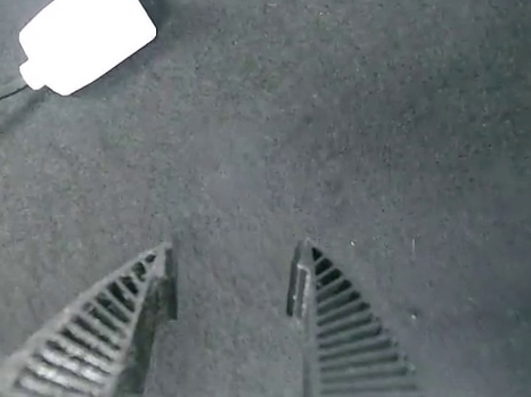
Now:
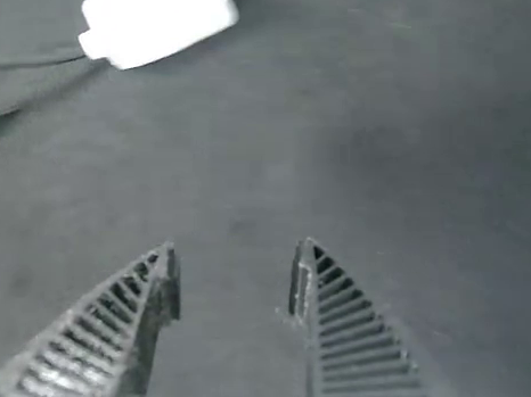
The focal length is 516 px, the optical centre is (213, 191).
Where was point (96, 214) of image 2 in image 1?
[54, 243]
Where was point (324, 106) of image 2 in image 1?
[260, 102]
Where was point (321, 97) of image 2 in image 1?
[256, 93]
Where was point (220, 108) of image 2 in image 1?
[161, 120]
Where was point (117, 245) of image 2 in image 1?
[80, 270]
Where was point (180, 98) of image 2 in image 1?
[121, 116]
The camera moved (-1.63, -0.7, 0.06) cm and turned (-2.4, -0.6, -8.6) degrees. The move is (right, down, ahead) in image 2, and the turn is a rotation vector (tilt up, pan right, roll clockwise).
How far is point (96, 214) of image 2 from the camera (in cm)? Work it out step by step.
In image 1: (54, 243)
Lens distortion: small
With the camera's turn undone = (54, 243) rotated by (2.4, 0.6, 8.6) degrees = (56, 197)
Parallax in x = 56 - 96 = -40 px
Pixels from centre = 56 - 213 = -157 px
Depth = (focal length · move right - pixels from centre · move ahead) / parallax = (516 · (-1.63) - (-157) · 0.06) / (-40) = (-841.08 - (-9.42)) / (-40) = -831.66 / (-40) = 20.8 cm
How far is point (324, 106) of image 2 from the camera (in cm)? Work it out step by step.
In image 1: (260, 102)
Lens distortion: small
With the camera's turn undone = (260, 102) rotated by (2.4, 0.6, 8.6) degrees = (280, 88)
Parallax in x = 280 - 324 = -44 px
Pixels from centre = 280 - 213 = 67 px
Depth = (focal length · move right - pixels from centre · move ahead) / parallax = (516 · (-1.63) - 67 · 0.06) / (-44) = (-841.08 - 4.02) / (-44) = -845.1 / (-44) = 19.2 cm
